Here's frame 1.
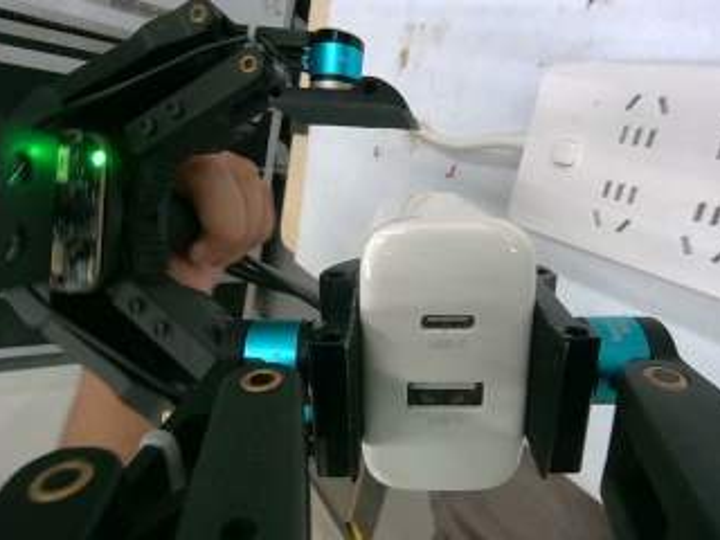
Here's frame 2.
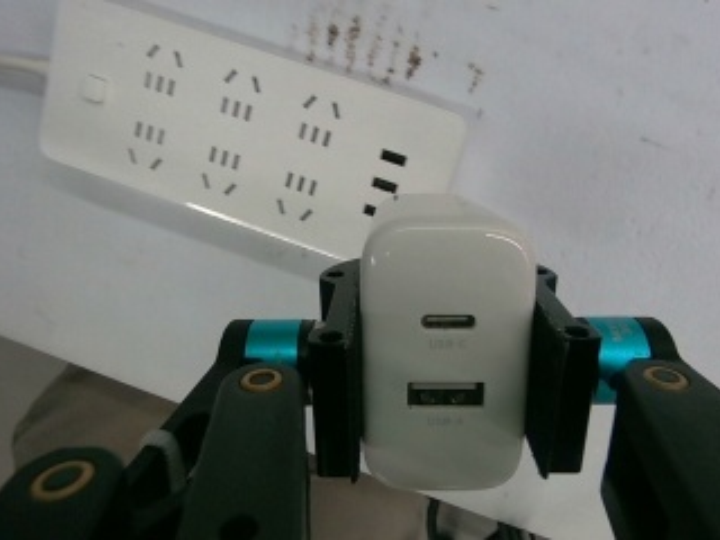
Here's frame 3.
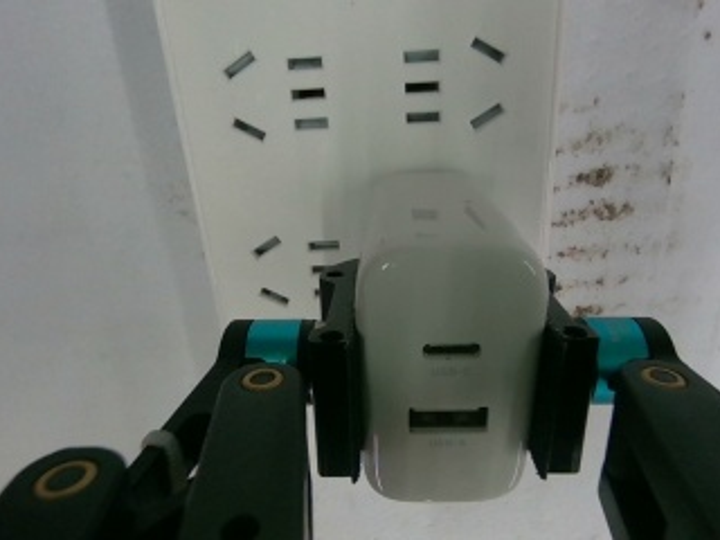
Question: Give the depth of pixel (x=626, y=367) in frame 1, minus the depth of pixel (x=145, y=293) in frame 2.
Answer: -237 millimetres.

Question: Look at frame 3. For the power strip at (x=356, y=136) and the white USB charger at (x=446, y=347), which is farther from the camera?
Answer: The power strip.

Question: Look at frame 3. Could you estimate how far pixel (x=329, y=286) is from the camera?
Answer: 119 millimetres.

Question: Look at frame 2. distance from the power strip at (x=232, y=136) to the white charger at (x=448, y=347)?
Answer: 198 millimetres.

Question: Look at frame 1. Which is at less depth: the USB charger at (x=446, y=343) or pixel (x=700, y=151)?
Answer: The USB charger at (x=446, y=343).

